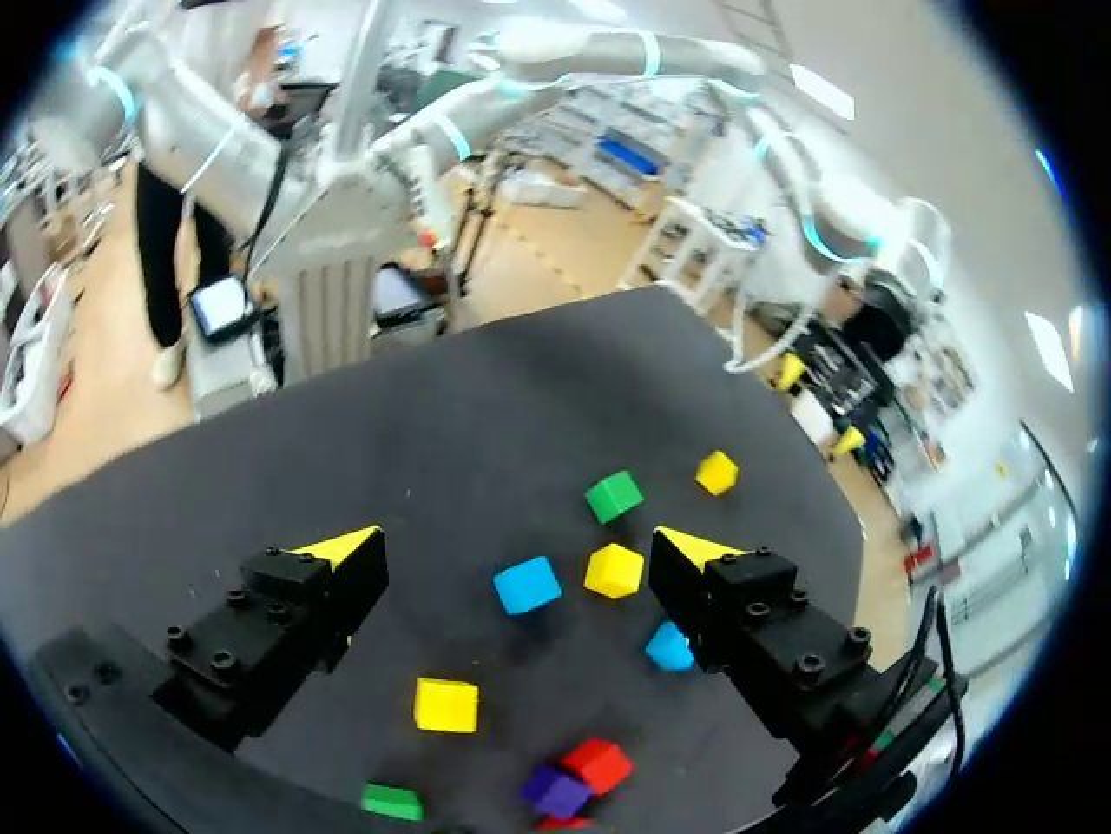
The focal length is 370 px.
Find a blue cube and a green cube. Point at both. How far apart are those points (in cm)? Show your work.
Blue cube: at (526, 586), depth ~ 20.9 cm
Green cube: at (615, 494), depth ~ 28.0 cm
Difference across the image ~ 8.1 cm
Depth difference = 28.0 - 20.9 = 7.1 cm
Straight-line distance = sqrt(difference across the image**2 + depth difference**2) = sqrt(8.1**2 + 7.1**2) = 10.8 cm
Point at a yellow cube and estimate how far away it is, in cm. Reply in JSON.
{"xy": [445, 708], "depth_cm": 14.4}
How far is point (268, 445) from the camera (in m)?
0.220
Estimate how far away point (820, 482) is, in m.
0.488
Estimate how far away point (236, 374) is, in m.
0.647
